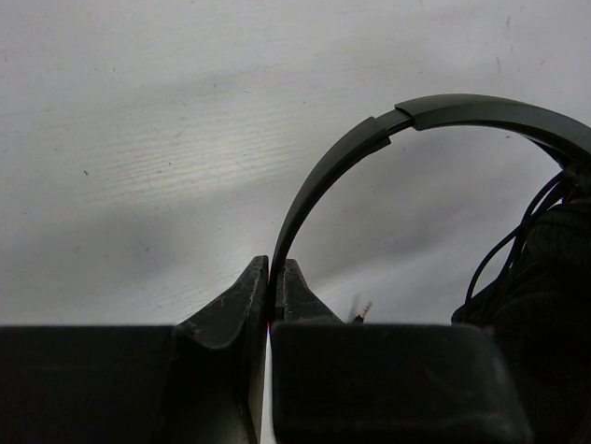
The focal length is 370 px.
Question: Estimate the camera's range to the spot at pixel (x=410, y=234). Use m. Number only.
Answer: 0.321

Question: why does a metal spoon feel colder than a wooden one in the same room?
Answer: Metal conducts heat away from your hand faster than wood does, so it feels colder at the same temperature.

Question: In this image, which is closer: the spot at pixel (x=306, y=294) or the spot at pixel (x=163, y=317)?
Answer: spot at pixel (x=306, y=294)

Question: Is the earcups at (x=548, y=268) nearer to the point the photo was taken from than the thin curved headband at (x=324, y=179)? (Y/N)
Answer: N

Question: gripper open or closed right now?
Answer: It's closed or nearly so, with the fingertips pinched around the thin black band.

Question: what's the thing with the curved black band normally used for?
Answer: It looks like a pair of headphones, which are used for listening to audio.

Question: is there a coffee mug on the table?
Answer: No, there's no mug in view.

